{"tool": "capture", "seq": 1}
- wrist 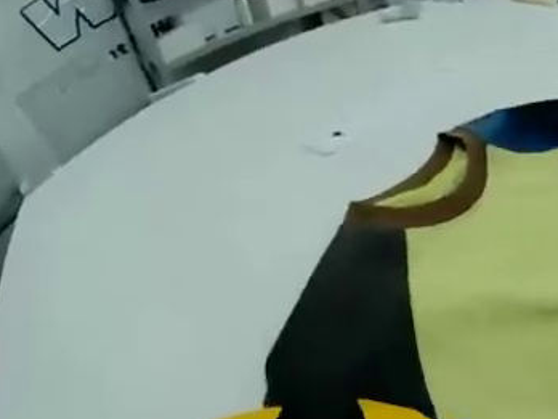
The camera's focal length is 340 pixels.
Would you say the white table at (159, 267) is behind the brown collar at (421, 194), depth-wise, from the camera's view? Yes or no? Yes.
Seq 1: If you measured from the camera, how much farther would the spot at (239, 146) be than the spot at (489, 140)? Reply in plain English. Depth-wise, the spot at (239, 146) exceeds the spot at (489, 140) by 6 inches.
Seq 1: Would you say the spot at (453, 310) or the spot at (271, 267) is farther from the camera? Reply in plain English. Between the spot at (453, 310) and the spot at (271, 267), the one lying at greater depth is the spot at (271, 267).
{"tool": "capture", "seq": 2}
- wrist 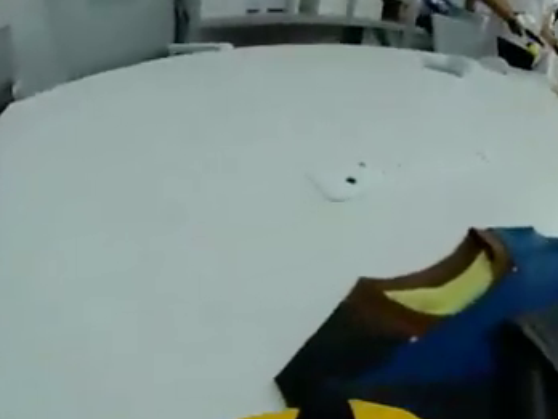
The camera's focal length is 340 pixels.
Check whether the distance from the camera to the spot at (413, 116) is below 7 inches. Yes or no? No.
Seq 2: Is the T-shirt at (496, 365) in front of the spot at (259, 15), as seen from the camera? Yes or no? Yes.
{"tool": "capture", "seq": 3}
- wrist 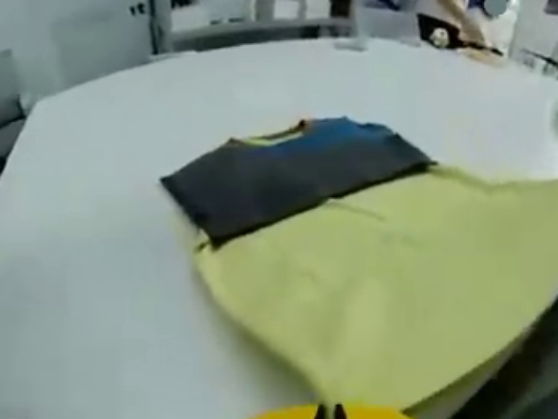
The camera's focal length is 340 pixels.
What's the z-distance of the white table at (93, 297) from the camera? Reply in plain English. From the viewpoint of this photo, the white table at (93, 297) is 11 inches away.
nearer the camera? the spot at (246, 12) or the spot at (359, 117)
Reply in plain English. The nearer to the camera, of the spot at (246, 12) and the spot at (359, 117), is the spot at (359, 117).
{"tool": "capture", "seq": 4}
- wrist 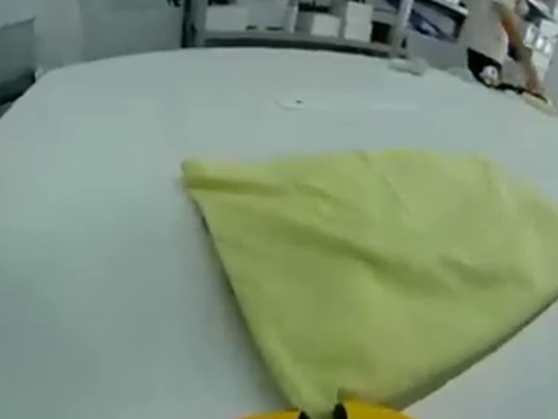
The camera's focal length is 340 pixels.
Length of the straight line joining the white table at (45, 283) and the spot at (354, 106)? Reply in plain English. distance from the white table at (45, 283) to the spot at (354, 106) is roughly 18 inches
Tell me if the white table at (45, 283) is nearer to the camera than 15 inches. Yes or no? Yes.
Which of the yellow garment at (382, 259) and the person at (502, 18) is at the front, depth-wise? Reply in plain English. Of the yellow garment at (382, 259) and the person at (502, 18), the lower depth value goes to the yellow garment.
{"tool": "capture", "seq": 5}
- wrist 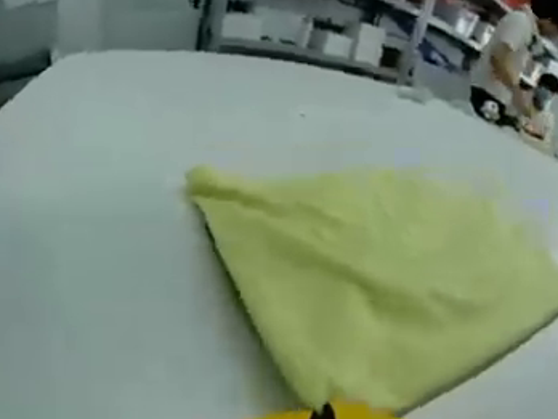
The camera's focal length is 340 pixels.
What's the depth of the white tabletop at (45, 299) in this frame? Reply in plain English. From the viewpoint of this photo, the white tabletop at (45, 299) is 6 inches away.
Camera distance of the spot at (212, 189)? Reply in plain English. The spot at (212, 189) sits 11 inches from the camera.
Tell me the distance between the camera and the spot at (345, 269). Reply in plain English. The spot at (345, 269) sits 8 inches from the camera.
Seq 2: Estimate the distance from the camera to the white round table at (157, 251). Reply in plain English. The z-distance from the camera to the white round table at (157, 251) is 9 inches.
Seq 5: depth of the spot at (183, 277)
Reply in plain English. From where the picture was taken, the spot at (183, 277) is about 8 inches away.
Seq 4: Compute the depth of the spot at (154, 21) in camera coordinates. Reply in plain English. From where the picture was taken, the spot at (154, 21) is about 83 inches away.
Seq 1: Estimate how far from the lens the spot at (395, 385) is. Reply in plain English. The depth at the spot at (395, 385) is 5 inches.
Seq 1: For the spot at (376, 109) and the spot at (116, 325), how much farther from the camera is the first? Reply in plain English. The distance from the camera to the spot at (376, 109) exceeds that to the spot at (116, 325) by 5 inches.
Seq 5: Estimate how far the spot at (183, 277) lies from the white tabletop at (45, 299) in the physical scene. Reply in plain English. The 3D distance between the white tabletop at (45, 299) and the spot at (183, 277) comes to 3 inches.
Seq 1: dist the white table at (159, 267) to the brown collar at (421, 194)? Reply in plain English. The real-world distance between the white table at (159, 267) and the brown collar at (421, 194) is approximately 9 inches.
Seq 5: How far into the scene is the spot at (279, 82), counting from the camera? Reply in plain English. The camera is separated from the spot at (279, 82) by 28 inches.
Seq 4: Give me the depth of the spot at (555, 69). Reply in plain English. In camera coordinates, the spot at (555, 69) has a depth of 133 inches.
